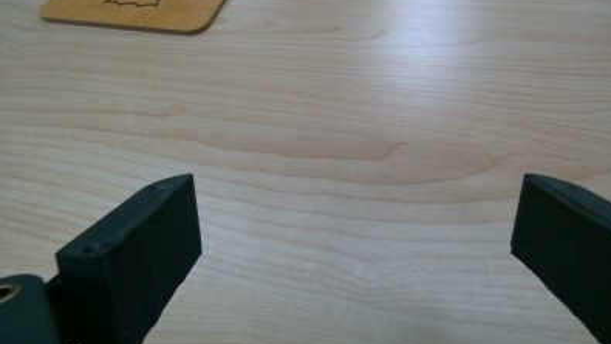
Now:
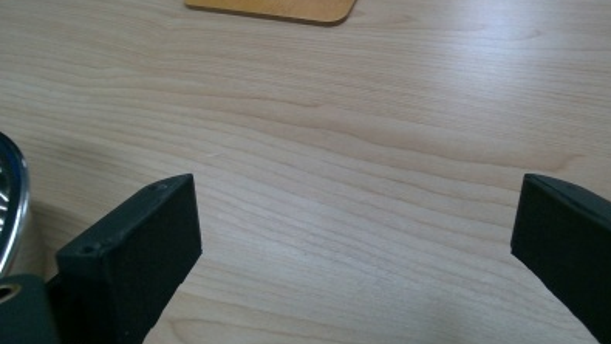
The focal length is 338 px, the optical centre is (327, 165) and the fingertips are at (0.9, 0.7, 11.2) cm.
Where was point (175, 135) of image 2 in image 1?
[15, 156]
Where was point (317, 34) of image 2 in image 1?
[178, 44]
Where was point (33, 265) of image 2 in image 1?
out of view
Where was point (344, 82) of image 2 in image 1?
[198, 90]
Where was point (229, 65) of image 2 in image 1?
[83, 80]
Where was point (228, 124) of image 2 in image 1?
[74, 141]
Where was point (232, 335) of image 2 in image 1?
out of view
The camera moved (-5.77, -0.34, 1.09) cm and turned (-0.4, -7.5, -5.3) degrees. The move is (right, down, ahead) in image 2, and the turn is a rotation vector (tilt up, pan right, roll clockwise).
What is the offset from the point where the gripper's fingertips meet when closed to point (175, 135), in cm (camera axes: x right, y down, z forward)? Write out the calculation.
Match in image 1: (15, 156)
Lens distortion: small
Corrected for the turn = (15, 156) rotated by (0.4, 7.5, 5.3) degrees = (90, 131)
Shift in x = 90 - 175 = -85 px
Pixels from centre = 90 - 327 = -237 px
Depth = (focal length · move right - pixels from centre · move ahead) / shift = (338 · (-5.77) - (-237) · 1.09) / (-85) = (-1950.26 - (-258.33)) / (-85) = -1691.93 / (-85) = 19.9 cm
Right of the camera = (x - centre x) · depth / focal length = (175 - 327) · 19.9 / 338 = -8.9 cm
Down from the camera = (y - centre y) · depth / focal length = (135 - 165) · 19.9 / 338 = -1.8 cm
From the fingertips = (right, down, depth) - fingertips = (-8.9, -1.8, 19.9) - (0.9, 0.7, 11.2) = (-9.8, -2.5, 8.7) cm
If I closed now, would that point be between the fingertips? no
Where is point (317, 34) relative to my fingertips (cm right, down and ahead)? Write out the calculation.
Match in image 1: (178, 44)
Lens distortion: small
Corrected for the turn = (178, 44) rotated by (0.4, 7.5, 5.3) degrees = (239, 36)
Shift in x = 239 - 317 = -78 px
Pixels from centre = 239 - 327 = -88 px
Depth = (focal length · move right - pixels from centre · move ahead) / shift = (338 · (-5.77) - (-88) · 1.09) / (-78) = (-1950.26 - (-95.92)) / (-78) = -1854.34 / (-78) = 23.8 cm
Right of the camera = (x - centre x) · depth / focal length = (317 - 327) · 23.8 / 338 = -0.7 cm
Down from the camera = (y - centre y) · depth / focal length = (34 - 165) · 23.8 / 338 = -9.2 cm
From the fingertips = (right, down, depth) - fingertips = (-0.7, -9.2, 23.8) - (0.9, 0.7, 11.2) = (-1.6, -9.9, 12.6) cm
If I closed now, would that point be between the fingertips? no
